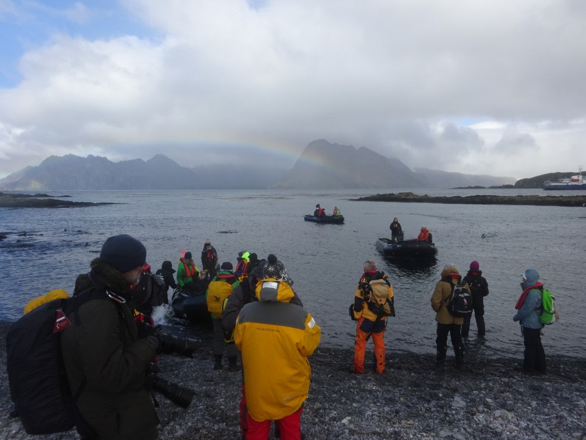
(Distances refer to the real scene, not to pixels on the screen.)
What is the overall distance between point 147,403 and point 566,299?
17.8m

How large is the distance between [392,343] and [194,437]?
706cm

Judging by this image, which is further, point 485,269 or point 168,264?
point 485,269

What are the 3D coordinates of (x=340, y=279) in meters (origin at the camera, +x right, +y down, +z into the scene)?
(2.55, 3.24, 19.06)

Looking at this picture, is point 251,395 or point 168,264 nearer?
point 251,395

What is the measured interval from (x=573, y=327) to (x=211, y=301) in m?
12.2

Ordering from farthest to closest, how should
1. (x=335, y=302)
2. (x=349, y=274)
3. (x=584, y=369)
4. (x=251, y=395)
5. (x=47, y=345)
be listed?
(x=349, y=274)
(x=335, y=302)
(x=584, y=369)
(x=251, y=395)
(x=47, y=345)

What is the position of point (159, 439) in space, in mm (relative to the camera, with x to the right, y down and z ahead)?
(-1961, 3206, 5164)

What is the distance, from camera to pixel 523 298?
7.53 metres

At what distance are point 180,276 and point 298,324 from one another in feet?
31.7

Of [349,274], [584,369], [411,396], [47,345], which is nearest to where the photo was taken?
[47,345]

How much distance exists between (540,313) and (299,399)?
19.8 ft

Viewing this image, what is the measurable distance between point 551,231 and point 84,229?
183 ft

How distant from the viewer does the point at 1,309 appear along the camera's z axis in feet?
47.7

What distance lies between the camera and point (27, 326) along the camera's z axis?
256 centimetres

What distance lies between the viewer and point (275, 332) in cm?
362

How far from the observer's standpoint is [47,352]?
2.57 metres

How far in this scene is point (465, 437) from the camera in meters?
5.27

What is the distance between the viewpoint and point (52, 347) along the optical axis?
2.57 metres

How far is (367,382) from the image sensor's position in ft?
23.7

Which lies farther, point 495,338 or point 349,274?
point 349,274

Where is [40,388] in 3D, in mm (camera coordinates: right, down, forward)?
(-1891, 1256, 2635)

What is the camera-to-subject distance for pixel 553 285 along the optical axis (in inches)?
683
